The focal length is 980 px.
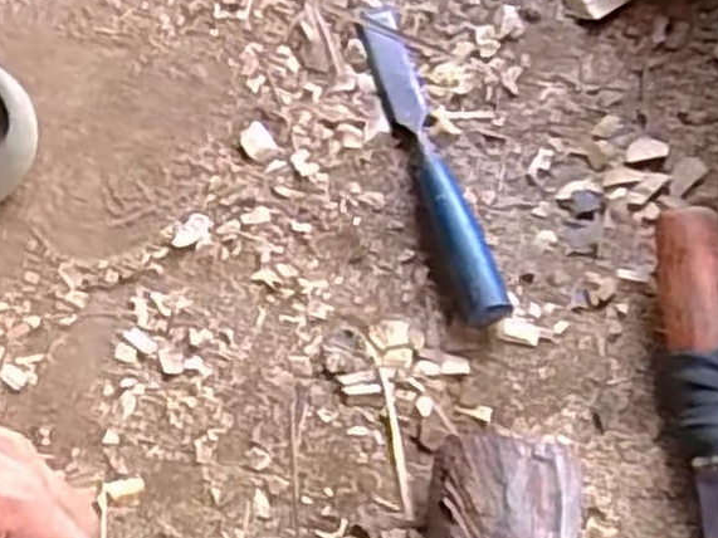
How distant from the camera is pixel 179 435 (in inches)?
20.76

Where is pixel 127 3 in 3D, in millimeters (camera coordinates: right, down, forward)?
(-151, -173, 642)

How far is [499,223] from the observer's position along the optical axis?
579mm

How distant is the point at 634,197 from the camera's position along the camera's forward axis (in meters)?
0.588

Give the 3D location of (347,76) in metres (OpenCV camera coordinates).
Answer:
(-0.007, -0.120, 0.616)

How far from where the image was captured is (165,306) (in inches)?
22.02

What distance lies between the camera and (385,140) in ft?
1.953

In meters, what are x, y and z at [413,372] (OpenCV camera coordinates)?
(0.030, 0.058, 0.537)

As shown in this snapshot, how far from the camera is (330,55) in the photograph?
0.622 meters

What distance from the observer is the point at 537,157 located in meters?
0.599

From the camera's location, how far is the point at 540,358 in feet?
1.772

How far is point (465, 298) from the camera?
53.9cm
